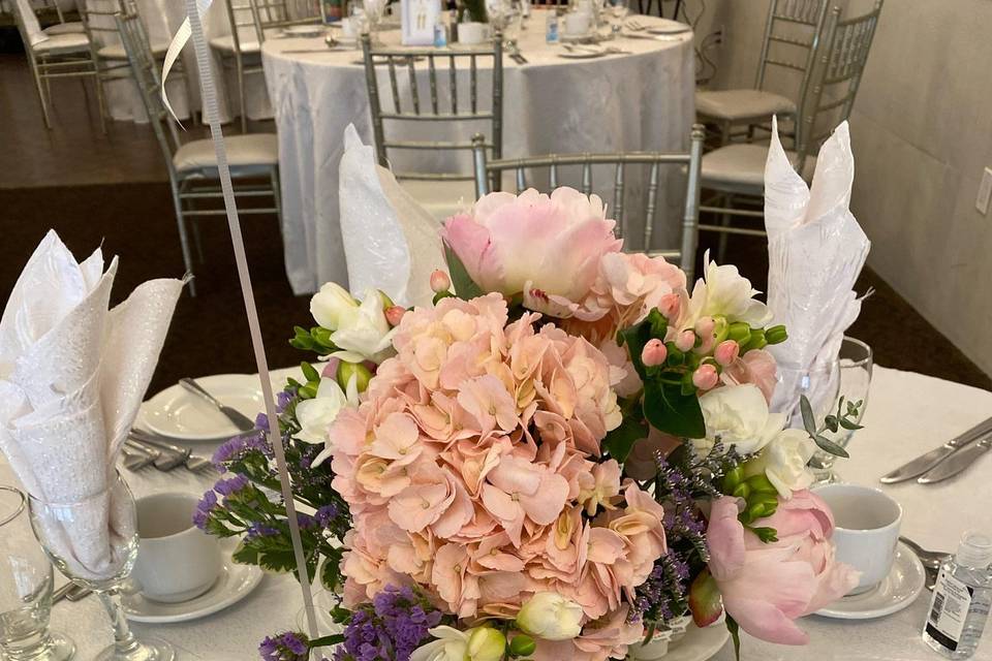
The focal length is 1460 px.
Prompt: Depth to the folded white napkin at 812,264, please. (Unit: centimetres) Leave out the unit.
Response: 108.1

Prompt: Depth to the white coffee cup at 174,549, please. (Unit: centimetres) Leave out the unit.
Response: 106.3

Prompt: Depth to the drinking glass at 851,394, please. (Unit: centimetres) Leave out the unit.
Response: 117.4

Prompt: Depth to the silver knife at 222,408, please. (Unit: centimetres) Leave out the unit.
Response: 136.2

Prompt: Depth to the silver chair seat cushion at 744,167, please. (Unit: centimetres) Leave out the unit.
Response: 294.9

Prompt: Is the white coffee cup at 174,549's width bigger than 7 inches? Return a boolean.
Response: False

